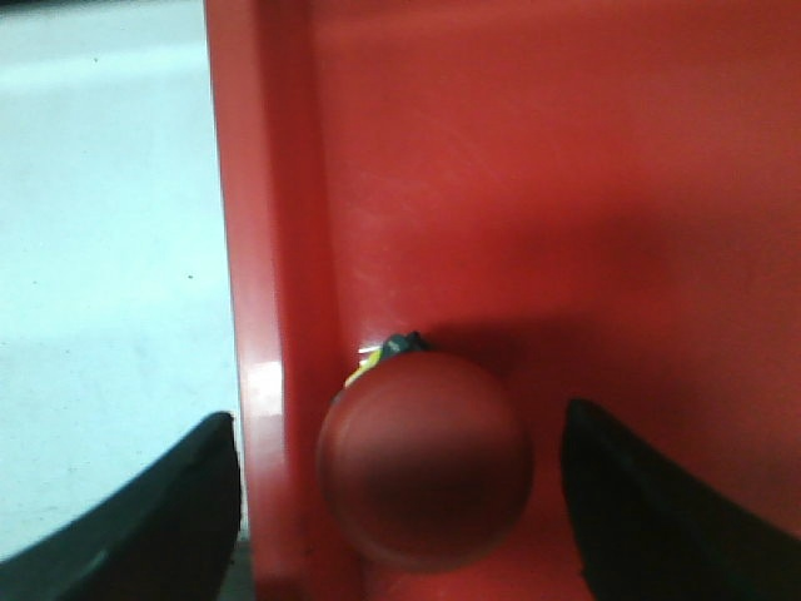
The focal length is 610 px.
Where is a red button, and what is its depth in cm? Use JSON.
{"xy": [424, 465], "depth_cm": 10.9}
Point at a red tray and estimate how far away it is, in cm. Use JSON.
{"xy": [563, 188], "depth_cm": 18.4}
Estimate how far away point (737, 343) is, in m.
0.180
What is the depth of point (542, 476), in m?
0.180
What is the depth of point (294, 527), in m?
0.152
